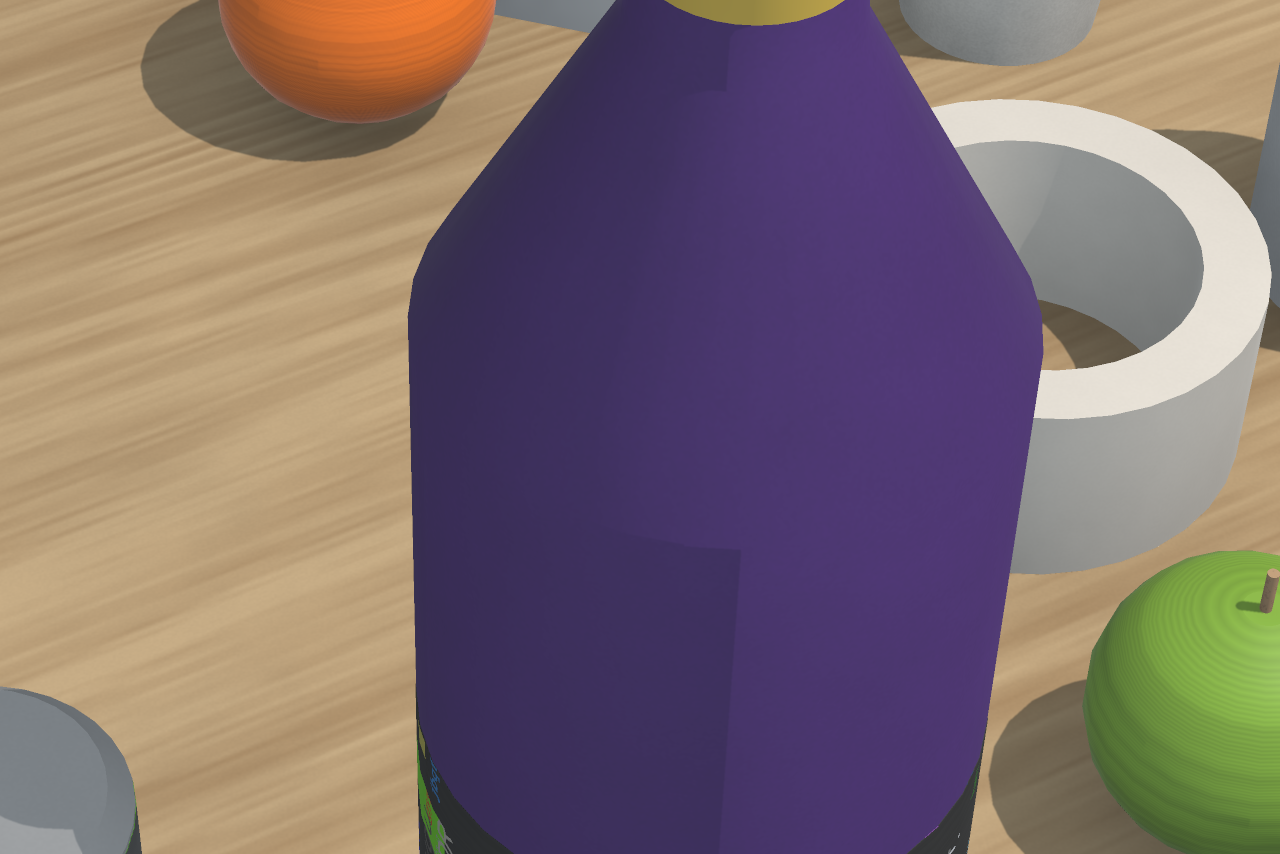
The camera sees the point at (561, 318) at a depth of 0.452 m.
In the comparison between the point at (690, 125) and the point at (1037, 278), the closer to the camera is the point at (690, 125).
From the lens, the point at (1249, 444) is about 0.800 m away.
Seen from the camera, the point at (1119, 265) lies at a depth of 0.813 m.
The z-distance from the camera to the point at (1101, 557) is 0.769 m.
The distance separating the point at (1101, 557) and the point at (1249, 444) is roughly 0.055 m.
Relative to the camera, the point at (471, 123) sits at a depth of 0.873 m.
